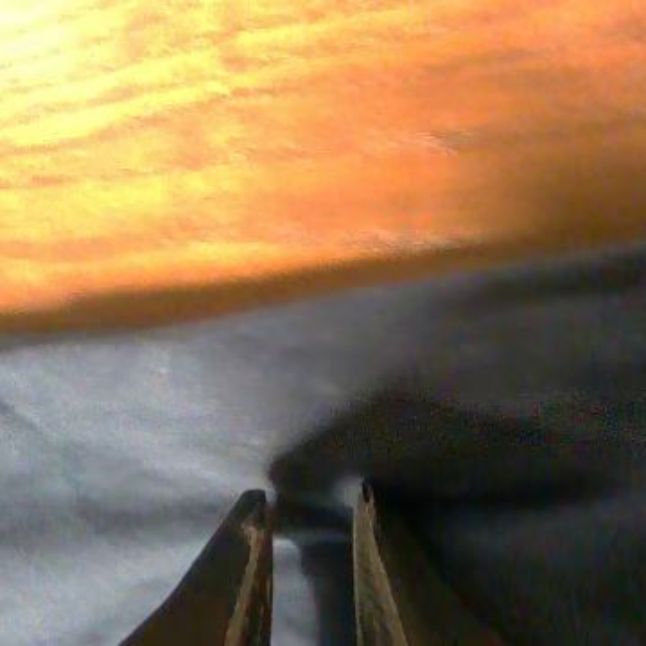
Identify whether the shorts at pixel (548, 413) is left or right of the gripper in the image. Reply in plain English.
Relative to the end effector, the shorts at pixel (548, 413) falls on the right.
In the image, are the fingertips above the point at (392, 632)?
Yes.
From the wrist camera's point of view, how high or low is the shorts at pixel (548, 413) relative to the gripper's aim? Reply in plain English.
Relative to where the jaws point in the wrist view, the shorts at pixel (548, 413) is 23 mm up.
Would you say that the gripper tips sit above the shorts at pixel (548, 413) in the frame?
No.
